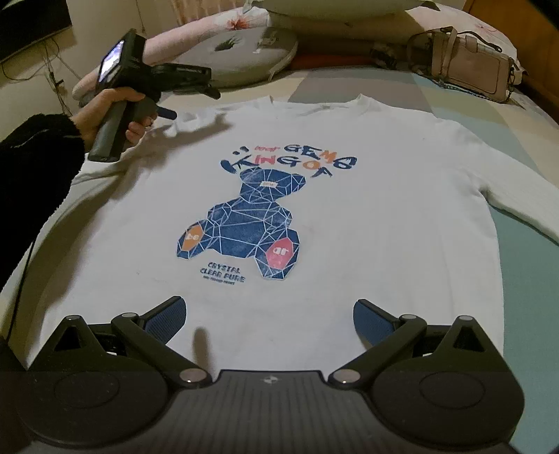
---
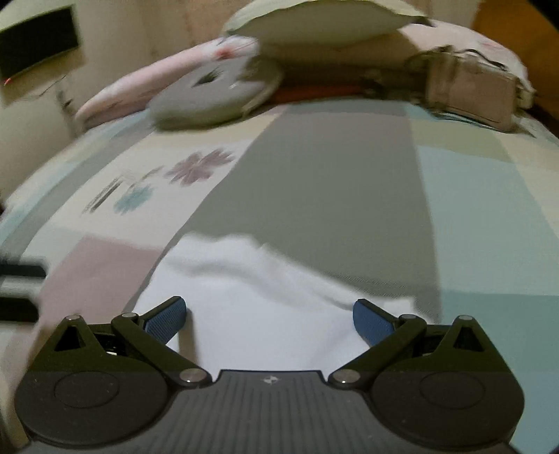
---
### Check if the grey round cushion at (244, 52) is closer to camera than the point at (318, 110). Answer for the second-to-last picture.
No

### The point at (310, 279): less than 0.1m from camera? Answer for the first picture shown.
No

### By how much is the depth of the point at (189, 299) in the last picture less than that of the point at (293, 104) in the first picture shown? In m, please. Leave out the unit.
0.205

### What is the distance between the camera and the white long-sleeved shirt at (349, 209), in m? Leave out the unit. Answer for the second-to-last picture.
0.206

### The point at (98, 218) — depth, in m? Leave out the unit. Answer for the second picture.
0.323

